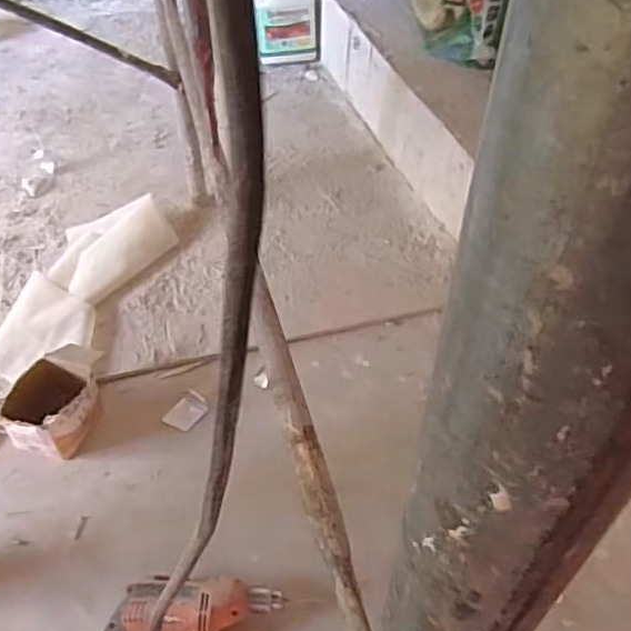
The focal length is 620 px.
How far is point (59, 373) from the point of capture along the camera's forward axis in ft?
3.329

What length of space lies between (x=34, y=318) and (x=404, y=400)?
0.710 metres

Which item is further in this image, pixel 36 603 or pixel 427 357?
pixel 427 357

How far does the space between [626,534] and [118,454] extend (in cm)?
76.1

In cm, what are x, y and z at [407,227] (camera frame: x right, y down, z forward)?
(20.2, -19.7, 139.3)

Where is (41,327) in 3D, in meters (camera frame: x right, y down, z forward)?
(-0.517, 0.022, 1.149)

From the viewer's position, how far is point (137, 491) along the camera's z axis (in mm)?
937

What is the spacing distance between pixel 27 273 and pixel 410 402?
821mm

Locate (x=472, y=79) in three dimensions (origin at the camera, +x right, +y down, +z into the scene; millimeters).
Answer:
(358, -541, 1439)

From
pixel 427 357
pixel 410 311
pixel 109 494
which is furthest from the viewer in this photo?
pixel 410 311

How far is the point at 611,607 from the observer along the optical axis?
859 mm

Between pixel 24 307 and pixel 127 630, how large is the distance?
661mm

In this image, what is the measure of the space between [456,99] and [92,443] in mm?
1019

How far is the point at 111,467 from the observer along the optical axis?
96.8 centimetres

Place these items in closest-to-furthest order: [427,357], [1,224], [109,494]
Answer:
1. [109,494]
2. [427,357]
3. [1,224]

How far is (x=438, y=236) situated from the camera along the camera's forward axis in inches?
53.19

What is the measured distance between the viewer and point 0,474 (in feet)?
3.190

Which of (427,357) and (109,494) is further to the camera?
(427,357)

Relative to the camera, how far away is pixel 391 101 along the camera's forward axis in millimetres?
1519

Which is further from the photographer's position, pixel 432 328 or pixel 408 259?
pixel 408 259

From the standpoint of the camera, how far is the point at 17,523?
929 millimetres

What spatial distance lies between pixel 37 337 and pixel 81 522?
15.04 inches

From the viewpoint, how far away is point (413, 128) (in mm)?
1433
